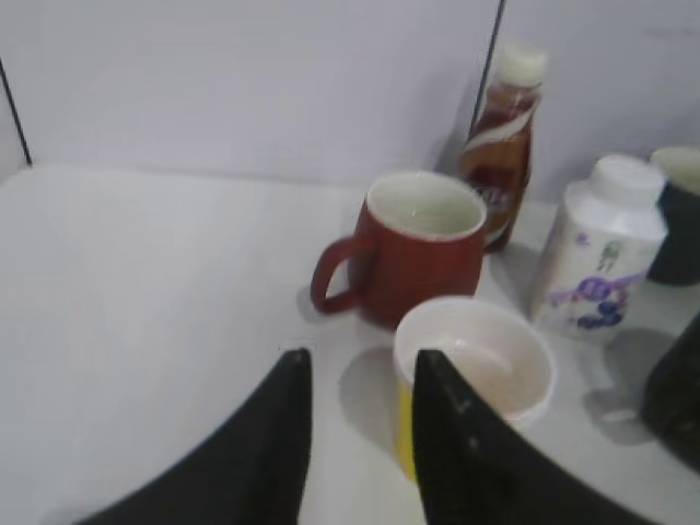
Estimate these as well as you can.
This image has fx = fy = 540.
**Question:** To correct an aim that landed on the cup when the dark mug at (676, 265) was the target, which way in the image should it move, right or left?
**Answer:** right

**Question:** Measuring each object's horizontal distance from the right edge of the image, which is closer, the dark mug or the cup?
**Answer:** the dark mug

